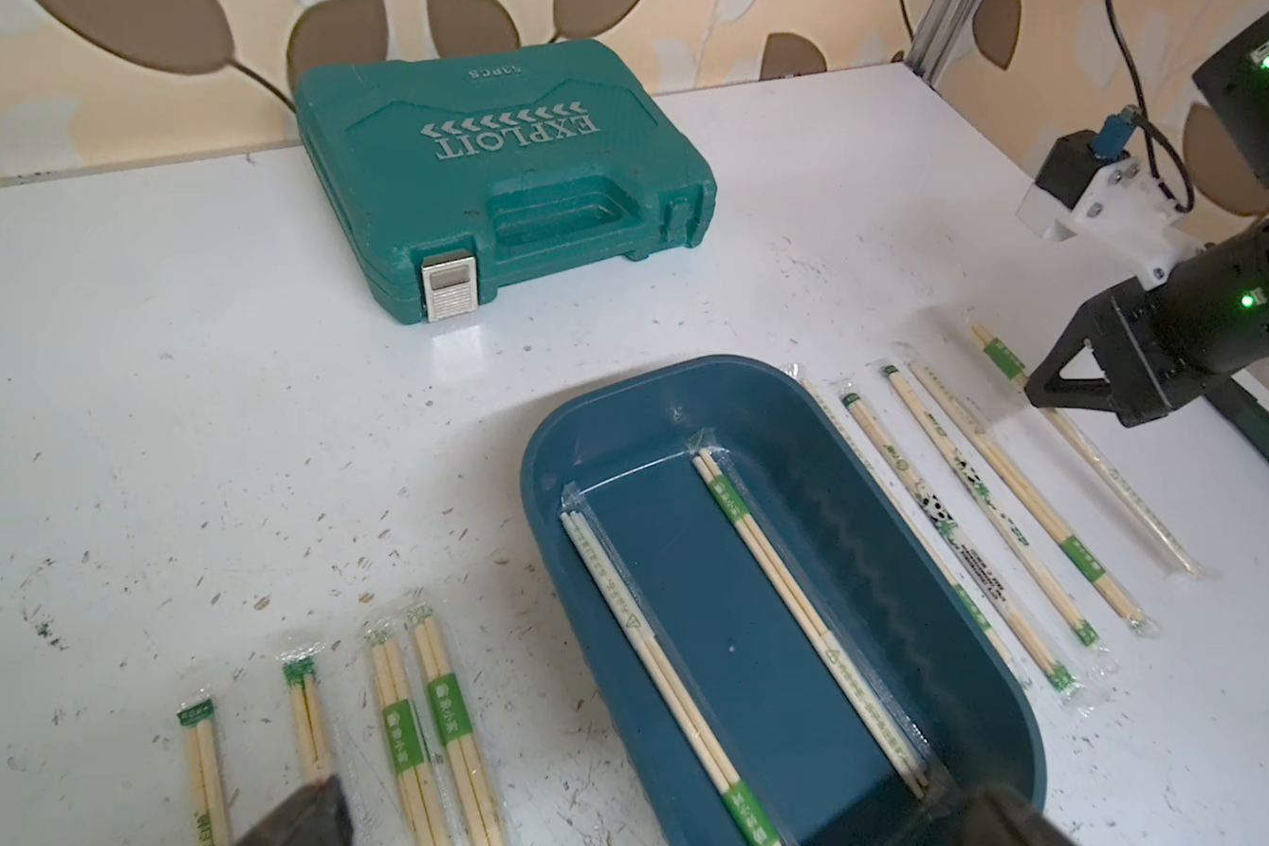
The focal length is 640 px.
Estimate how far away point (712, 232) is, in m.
0.494
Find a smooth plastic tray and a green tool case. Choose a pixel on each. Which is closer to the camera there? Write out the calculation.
Smooth plastic tray: pixel (801, 747), depth ≈ 30.5 cm
Green tool case: pixel (504, 170), depth ≈ 40.6 cm
Comparison: 30.5 < 40.6
Answer: smooth plastic tray
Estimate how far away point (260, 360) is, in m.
0.364
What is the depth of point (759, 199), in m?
0.529
